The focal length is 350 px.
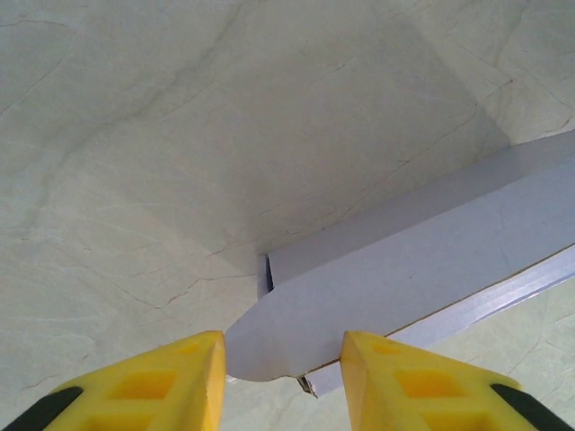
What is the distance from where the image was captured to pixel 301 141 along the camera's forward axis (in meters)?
0.24

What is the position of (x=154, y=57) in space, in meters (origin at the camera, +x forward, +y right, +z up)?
(0.227, -0.083, 0.103)

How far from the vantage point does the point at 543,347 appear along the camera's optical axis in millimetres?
273

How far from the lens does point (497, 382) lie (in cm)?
6.4

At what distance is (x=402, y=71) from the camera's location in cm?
24.3

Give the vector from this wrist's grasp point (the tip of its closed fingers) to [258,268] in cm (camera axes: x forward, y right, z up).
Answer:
(15.0, -1.7, 0.0)

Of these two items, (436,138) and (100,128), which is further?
(436,138)

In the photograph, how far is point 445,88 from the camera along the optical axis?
0.810 feet

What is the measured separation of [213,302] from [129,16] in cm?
19.5

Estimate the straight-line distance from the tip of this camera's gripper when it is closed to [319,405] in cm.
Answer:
19.8

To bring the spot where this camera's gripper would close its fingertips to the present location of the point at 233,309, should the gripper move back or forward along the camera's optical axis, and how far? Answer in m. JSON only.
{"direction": "forward", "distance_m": 0.153}

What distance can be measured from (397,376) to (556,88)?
287 millimetres

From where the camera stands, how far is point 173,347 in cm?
7.9

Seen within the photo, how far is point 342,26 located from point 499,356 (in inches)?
10.68

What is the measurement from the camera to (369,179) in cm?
24.7

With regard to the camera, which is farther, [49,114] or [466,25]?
[466,25]

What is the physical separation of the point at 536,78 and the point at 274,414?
0.31m

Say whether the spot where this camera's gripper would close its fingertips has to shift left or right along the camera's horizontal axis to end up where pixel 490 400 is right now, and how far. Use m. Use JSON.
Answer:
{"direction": "right", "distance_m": 0.034}

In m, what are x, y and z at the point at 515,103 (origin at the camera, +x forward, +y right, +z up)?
(0.253, 0.169, 0.082)

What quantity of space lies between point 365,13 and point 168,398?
0.839 ft

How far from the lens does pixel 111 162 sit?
0.754 ft

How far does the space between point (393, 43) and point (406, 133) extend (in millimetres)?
62

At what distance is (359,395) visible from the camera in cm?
7.9

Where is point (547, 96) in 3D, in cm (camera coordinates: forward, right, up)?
(25.5, 19.4, 8.8)
